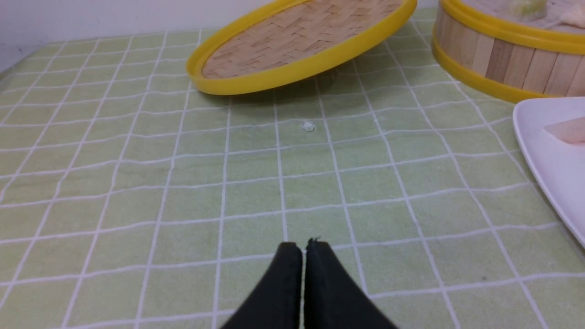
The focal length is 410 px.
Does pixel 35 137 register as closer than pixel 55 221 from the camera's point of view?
No

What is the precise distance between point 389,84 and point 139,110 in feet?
0.88

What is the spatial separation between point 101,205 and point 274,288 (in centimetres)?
29.1

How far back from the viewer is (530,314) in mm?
243

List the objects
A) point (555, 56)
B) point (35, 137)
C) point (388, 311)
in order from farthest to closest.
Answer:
point (35, 137) > point (555, 56) > point (388, 311)

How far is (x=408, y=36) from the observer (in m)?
0.53

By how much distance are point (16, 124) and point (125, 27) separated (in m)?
0.23

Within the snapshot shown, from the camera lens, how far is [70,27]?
1.959ft

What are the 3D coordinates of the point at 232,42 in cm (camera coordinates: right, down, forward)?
(-8.1, -16.6, 53.9)

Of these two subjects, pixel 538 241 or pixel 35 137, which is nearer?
pixel 538 241

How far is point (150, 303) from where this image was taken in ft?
0.87

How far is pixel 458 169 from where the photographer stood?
33.6 centimetres

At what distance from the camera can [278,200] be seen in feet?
1.07

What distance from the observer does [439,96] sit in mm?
419

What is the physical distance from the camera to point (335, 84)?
45.2cm

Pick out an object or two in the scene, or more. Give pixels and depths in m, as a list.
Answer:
- plate (544, 155): 0.330 m
- small white crumb (309, 127): 0.396 m

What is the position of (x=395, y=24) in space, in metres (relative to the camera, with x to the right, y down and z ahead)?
(0.090, -0.130, 0.372)

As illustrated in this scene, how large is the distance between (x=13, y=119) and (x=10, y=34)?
0.777ft
